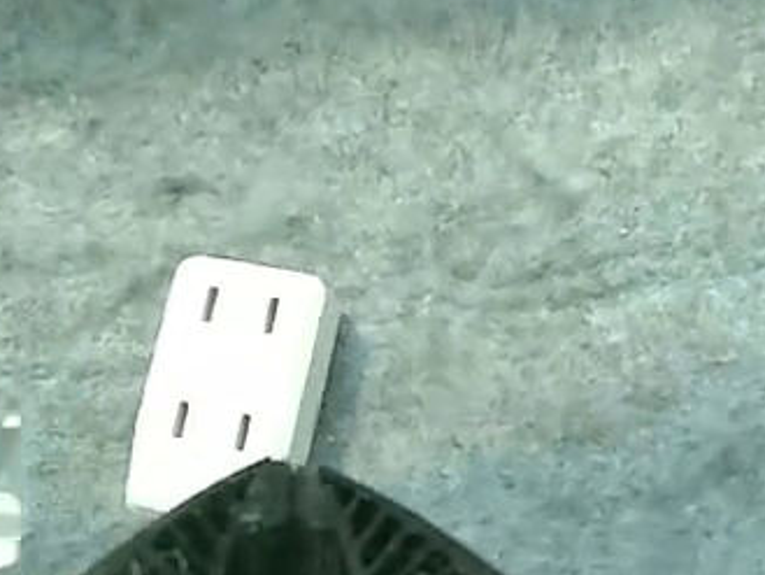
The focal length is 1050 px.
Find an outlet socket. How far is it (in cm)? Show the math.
Pixel: (226, 380)
Edge pixels: (148, 375), (318, 413)
Apparent size = √((318 − 148)² + (413 − 375)²) = 174 px
Real size ≈ 3.2 cm
Distance from the camera = focal length × real size ÷ apparent size = 1050 × 3.2 ÷ 174 = 19.3 cm
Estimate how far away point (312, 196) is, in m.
0.220
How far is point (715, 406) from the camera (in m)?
0.210
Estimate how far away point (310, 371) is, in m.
0.193
